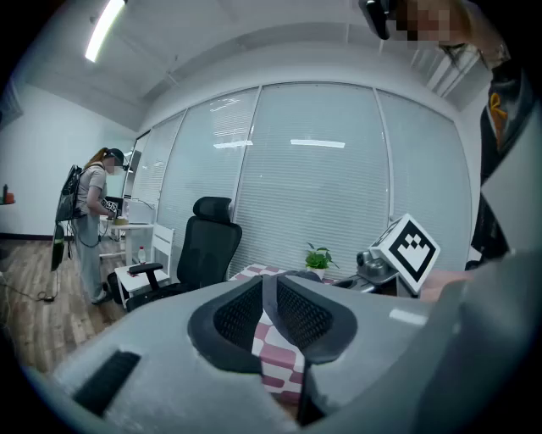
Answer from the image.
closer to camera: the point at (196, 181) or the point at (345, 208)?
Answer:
The point at (345, 208).
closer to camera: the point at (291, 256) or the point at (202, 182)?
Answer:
The point at (291, 256).
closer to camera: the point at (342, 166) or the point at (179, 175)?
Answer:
The point at (342, 166).
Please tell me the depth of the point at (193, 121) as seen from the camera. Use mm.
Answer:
1217 millimetres.
